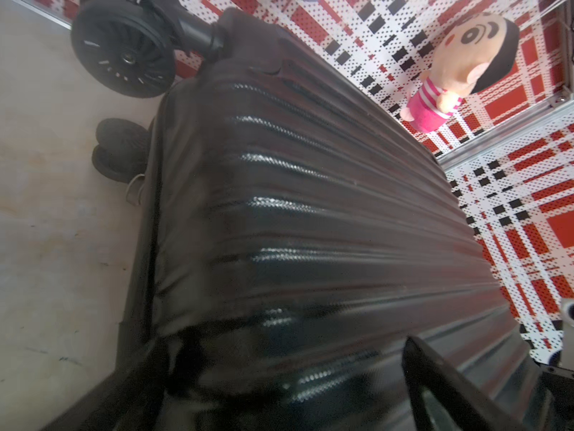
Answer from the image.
**For this photo, is the point at x=323, y=179 or the point at x=427, y=365 closer to the camera?
A) the point at x=323, y=179 B) the point at x=427, y=365**
B)

**what depth is the point at x=542, y=194 at
A) 25.7 centimeters B) 55.8 centimeters**
B)

**The point at x=383, y=220 to the point at x=431, y=410, how far?
A) 1.5 centimeters B) 5.5 centimeters C) 10.5 centimeters D) 2.9 centimeters**
C)

**Looking at this photo, what's the depth of the point at x=383, y=220?
A) 16.6 centimeters B) 8.5 centimeters**
A)

**Of the point at x=431, y=410 and the point at x=270, y=38, which is a longer way from the camera?
A) the point at x=270, y=38 B) the point at x=431, y=410**
A)

**Depth estimate for the point at x=64, y=402, please.
A) 30.9 centimeters B) 18.2 centimeters**
B)

